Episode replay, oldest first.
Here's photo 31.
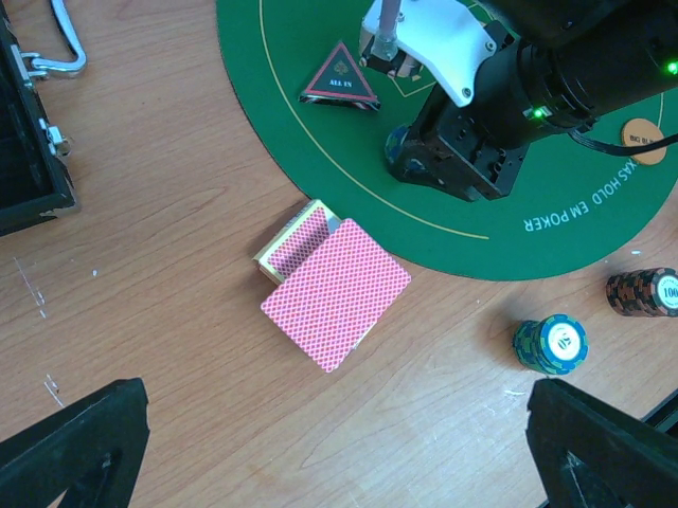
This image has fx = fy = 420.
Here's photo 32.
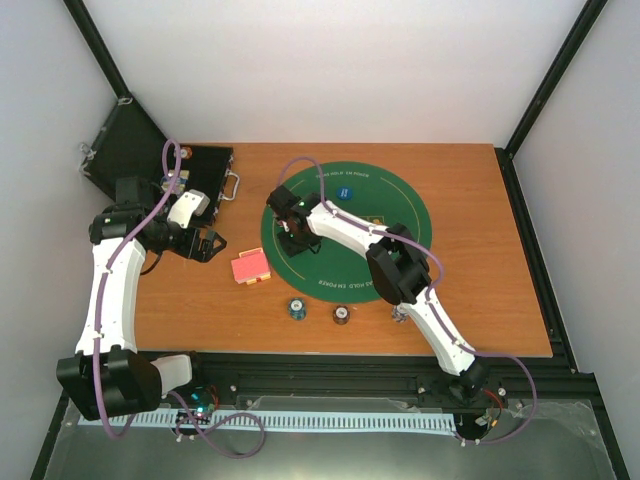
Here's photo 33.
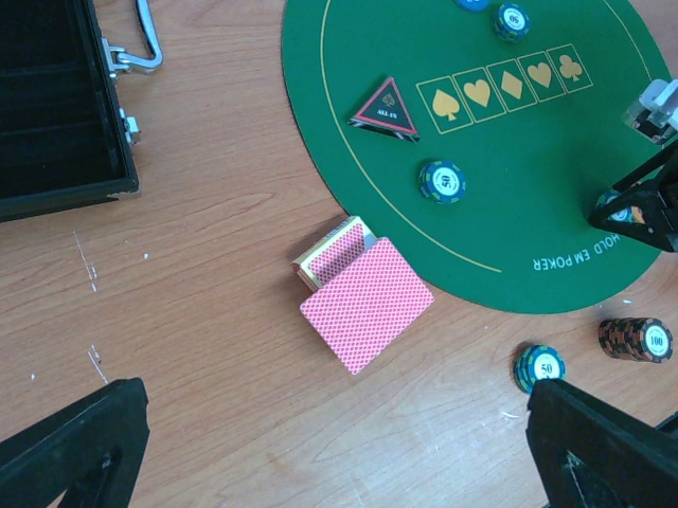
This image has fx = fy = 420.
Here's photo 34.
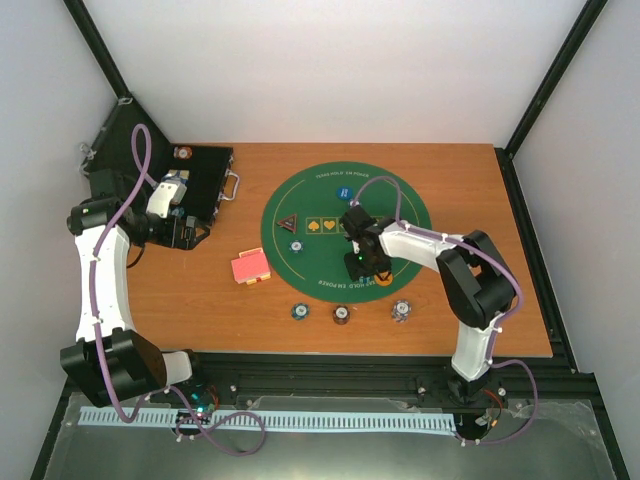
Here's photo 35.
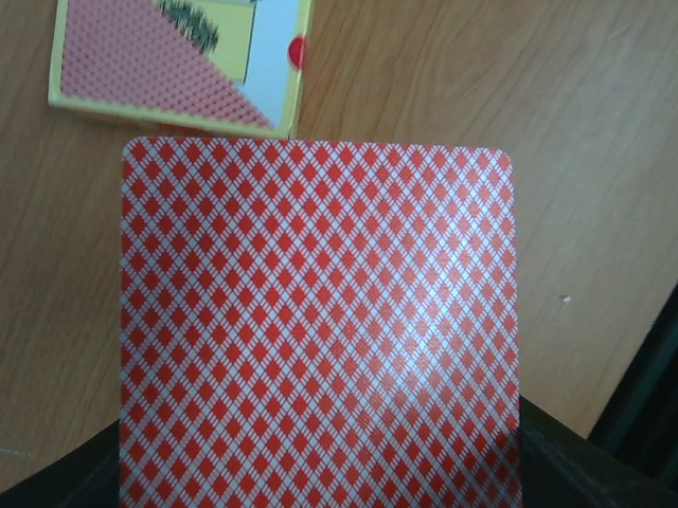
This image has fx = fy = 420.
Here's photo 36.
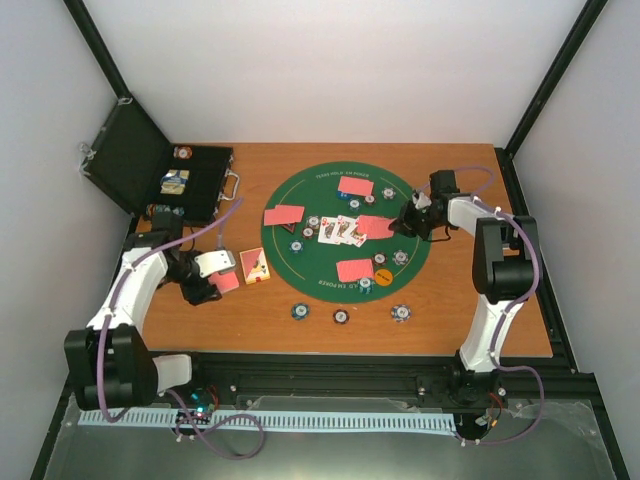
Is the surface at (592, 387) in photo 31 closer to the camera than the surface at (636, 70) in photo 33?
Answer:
yes
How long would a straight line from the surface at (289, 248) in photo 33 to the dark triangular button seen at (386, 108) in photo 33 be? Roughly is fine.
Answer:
approx. 157 millimetres
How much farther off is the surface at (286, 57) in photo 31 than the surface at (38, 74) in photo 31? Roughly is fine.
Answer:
approx. 69 millimetres
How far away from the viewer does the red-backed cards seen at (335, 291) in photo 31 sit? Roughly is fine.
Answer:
approx. 281 millimetres
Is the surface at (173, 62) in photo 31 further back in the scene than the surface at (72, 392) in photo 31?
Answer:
yes
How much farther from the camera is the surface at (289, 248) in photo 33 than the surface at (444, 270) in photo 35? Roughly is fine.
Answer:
267 millimetres
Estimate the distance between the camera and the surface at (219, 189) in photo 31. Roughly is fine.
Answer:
approx. 313 millimetres
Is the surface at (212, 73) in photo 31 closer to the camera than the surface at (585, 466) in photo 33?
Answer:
no
